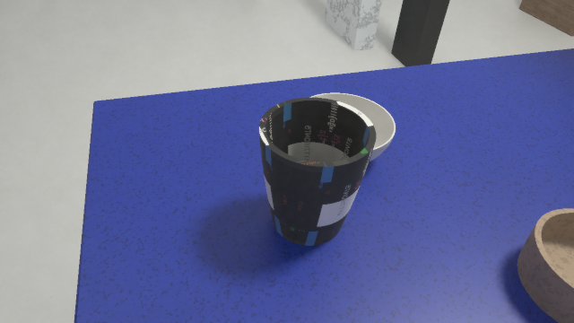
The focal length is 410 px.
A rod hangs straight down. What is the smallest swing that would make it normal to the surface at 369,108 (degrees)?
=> 77 deg
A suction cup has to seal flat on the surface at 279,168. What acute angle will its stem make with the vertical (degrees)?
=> 86 deg
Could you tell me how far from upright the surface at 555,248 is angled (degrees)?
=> 90 deg
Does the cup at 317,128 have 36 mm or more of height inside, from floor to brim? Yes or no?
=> yes
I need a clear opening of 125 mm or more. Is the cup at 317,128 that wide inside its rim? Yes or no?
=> no
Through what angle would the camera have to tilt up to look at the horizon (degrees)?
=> 40 deg
